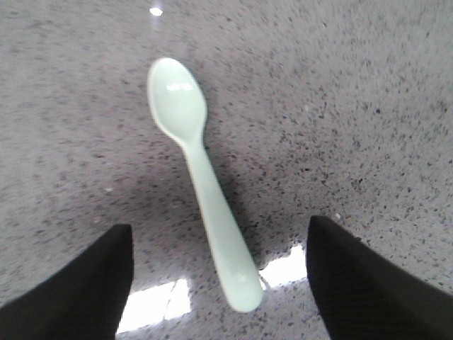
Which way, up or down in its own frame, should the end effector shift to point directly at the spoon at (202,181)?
Down
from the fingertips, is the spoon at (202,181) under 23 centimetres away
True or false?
True
